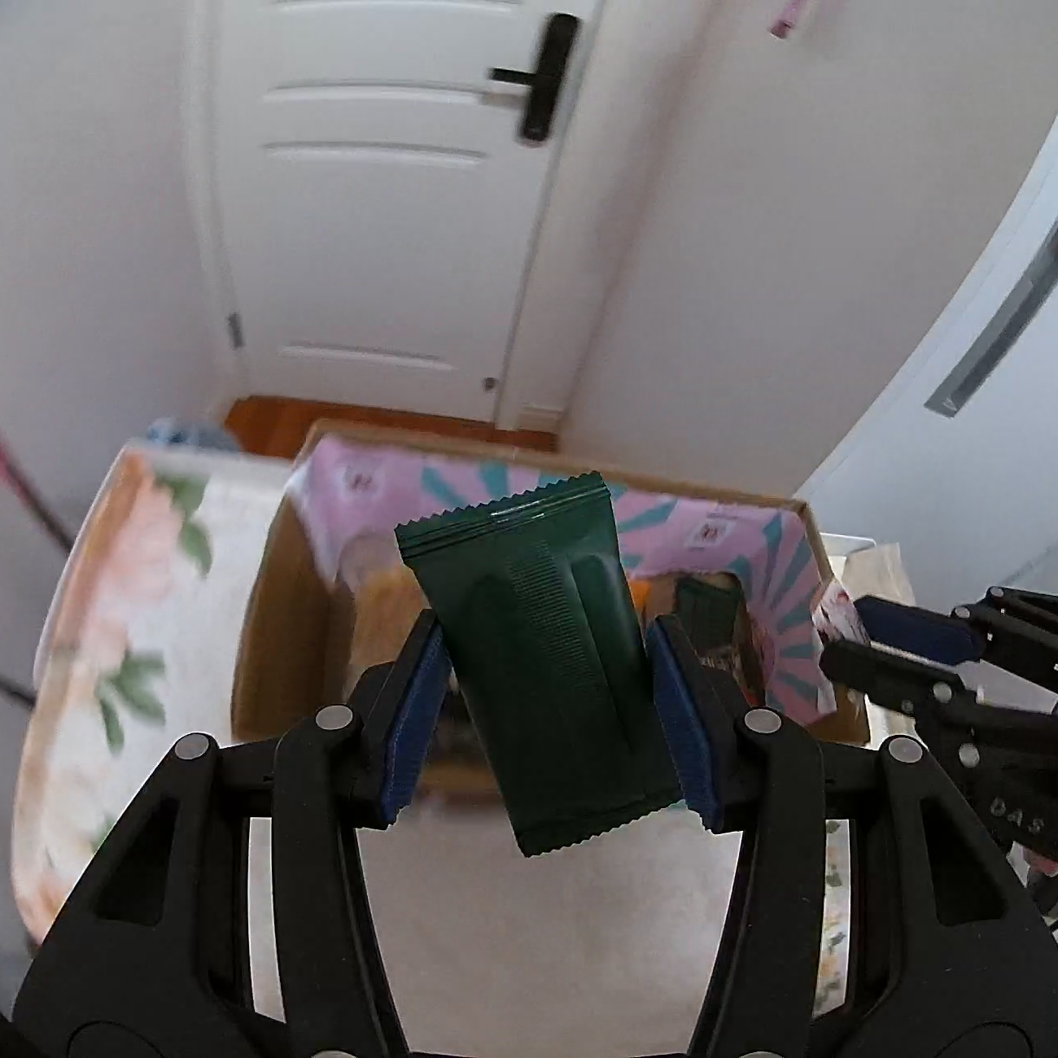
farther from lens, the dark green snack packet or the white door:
The white door.
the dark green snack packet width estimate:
45 millimetres.
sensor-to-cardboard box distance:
226 millimetres.
